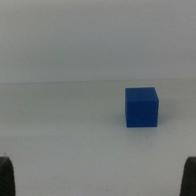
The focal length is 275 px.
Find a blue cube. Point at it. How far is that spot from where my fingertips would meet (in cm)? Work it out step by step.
Where the fingertips would meet: at (95, 180), depth ≈ 11.9 cm
Blue cube: at (142, 107), depth ≈ 43.4 cm
Ahead = object depth - fingertip depth = 43.4 - 11.9 = 31.5 cm
Right of the fingertips ≈ 9.3 cm
Down from the fingertips ≈ -3.0 cm
Total distance = sqrt(ahead^2 + right^2 + down^2) = sqrt(31.5^2 + 9.3^2 + (-3.0)^2) = 33.0 cm
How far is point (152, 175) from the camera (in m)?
0.36
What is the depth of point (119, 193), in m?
0.33
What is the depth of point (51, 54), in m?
0.62
